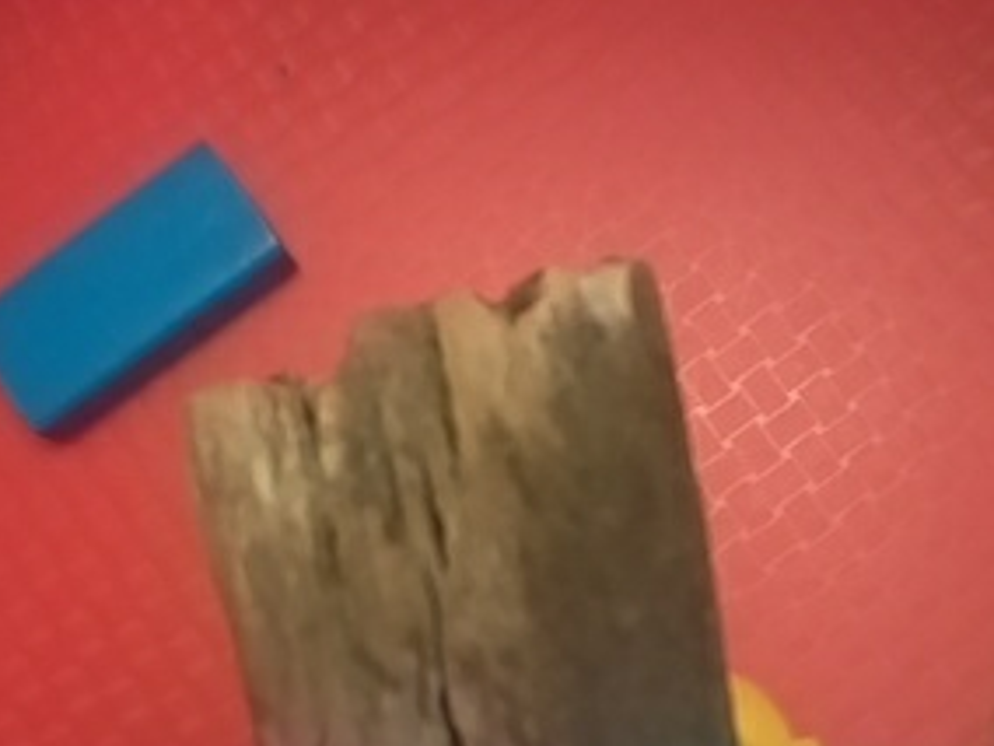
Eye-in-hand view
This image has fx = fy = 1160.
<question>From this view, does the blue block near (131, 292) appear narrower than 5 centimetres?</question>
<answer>yes</answer>
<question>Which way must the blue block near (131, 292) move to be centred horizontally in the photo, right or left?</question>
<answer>right</answer>
